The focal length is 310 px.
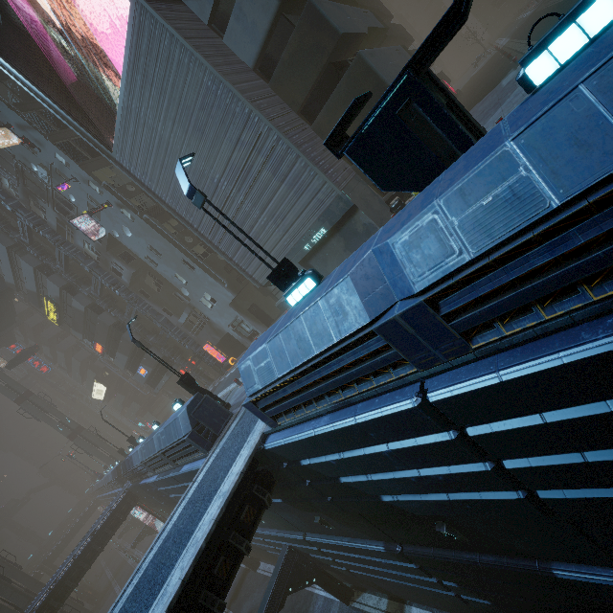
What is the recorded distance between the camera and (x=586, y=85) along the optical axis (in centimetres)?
289

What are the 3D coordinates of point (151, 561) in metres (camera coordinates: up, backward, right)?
(-7.89, -9.47, -4.78)

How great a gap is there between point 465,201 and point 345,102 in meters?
14.4

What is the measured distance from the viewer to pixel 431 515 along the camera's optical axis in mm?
8008

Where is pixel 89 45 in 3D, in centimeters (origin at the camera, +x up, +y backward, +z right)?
(2549, -2994, -2119)

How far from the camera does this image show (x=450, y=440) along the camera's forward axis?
211 inches

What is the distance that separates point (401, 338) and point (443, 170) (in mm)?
3020

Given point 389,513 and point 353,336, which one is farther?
point 389,513

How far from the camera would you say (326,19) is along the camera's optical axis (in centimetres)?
1352

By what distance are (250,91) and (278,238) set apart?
287 inches

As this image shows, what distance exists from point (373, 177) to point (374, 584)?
19.2 metres

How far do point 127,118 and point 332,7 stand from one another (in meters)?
12.1

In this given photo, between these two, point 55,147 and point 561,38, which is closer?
point 561,38

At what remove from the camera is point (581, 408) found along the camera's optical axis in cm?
398

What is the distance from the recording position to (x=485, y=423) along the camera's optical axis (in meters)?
4.91

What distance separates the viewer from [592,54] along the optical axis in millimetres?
3141

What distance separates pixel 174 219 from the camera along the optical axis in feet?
85.5

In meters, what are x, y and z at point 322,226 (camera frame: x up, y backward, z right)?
(4.31, -16.53, 0.85)

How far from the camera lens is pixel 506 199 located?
11.4ft

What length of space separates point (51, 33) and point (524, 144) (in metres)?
45.6

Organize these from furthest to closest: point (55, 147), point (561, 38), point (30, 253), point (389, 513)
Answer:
1. point (30, 253)
2. point (55, 147)
3. point (389, 513)
4. point (561, 38)

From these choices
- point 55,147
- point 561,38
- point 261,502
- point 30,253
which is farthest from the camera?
point 30,253

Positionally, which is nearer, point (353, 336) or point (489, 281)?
point (489, 281)
